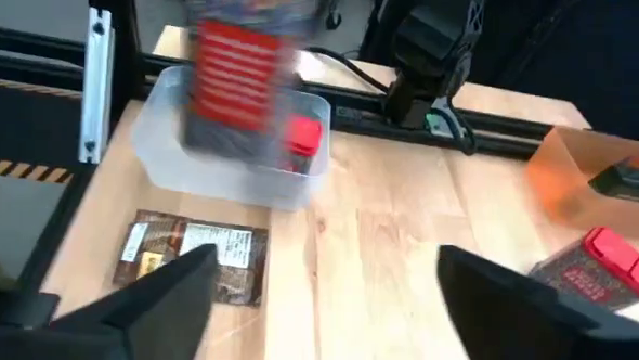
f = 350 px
fingertips → the small dark container at (591, 270) - 34.7 centimeters
fingertips → the brown packet at (164, 234) - 23.8 centimeters
